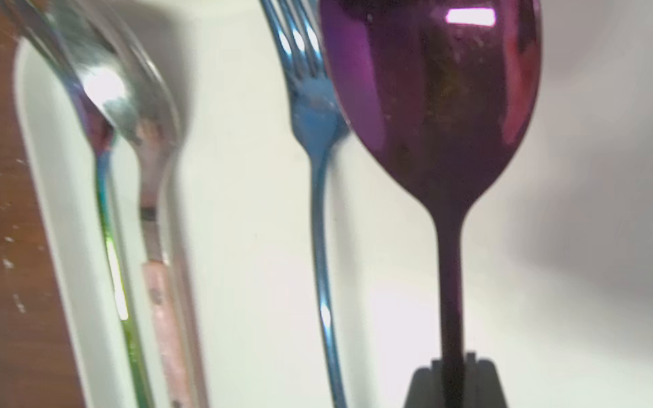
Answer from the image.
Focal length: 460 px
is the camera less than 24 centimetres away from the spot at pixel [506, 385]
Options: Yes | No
Yes

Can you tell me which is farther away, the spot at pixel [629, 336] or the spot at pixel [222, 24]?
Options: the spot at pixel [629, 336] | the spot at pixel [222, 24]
the spot at pixel [222, 24]

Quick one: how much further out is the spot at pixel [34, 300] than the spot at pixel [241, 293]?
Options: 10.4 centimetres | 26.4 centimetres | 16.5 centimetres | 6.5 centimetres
10.4 centimetres

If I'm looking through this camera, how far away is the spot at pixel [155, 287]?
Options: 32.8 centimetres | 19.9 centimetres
19.9 centimetres

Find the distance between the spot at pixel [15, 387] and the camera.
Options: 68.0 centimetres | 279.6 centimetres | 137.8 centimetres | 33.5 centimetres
33.5 centimetres

